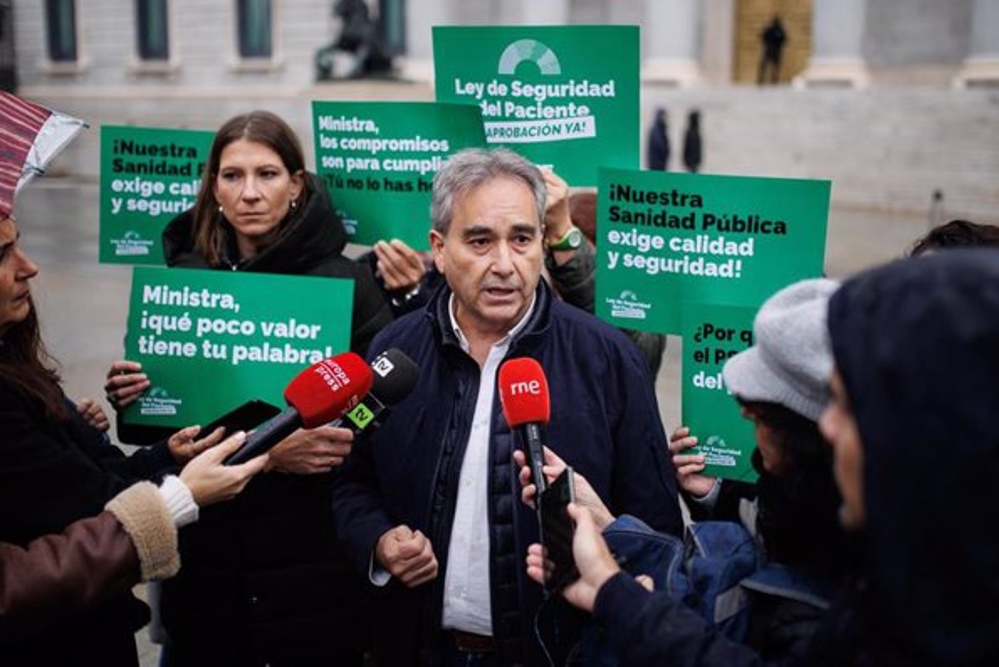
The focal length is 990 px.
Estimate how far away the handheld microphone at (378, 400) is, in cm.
219.1
